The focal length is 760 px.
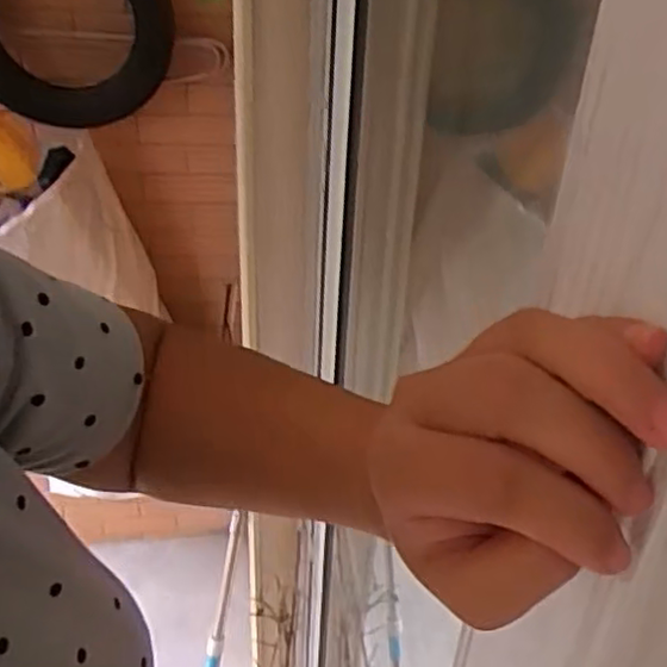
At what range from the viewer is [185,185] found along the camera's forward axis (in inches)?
67.35

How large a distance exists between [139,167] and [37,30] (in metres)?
0.32

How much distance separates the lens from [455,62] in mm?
1426

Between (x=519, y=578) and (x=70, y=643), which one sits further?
(x=70, y=643)

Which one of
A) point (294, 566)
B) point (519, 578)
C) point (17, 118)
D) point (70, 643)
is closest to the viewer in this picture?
point (519, 578)

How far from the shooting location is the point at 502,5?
127.8cm

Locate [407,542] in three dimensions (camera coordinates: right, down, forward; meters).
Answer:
(0.021, 0.058, 0.211)

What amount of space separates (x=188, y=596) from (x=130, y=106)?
1.27 m

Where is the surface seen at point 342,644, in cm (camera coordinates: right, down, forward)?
(1.5, 47.9, 118.5)

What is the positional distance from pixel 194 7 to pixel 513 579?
1.52 m

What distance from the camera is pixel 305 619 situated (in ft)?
3.76

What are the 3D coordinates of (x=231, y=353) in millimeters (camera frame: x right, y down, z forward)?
(-50, 10, 387)

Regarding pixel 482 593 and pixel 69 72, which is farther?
pixel 69 72

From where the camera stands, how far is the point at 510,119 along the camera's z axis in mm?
1514

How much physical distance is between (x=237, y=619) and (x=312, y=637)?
0.98 metres

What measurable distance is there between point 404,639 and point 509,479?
50.69 inches

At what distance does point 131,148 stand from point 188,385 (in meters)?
1.37

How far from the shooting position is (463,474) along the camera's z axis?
0.595 feet

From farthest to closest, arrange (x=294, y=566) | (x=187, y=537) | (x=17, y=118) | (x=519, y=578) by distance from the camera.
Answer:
1. (x=187, y=537)
2. (x=17, y=118)
3. (x=294, y=566)
4. (x=519, y=578)

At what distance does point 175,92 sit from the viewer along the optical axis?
1591 mm

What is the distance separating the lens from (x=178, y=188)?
170.9cm

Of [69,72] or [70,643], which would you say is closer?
[70,643]

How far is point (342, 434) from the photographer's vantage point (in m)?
0.31
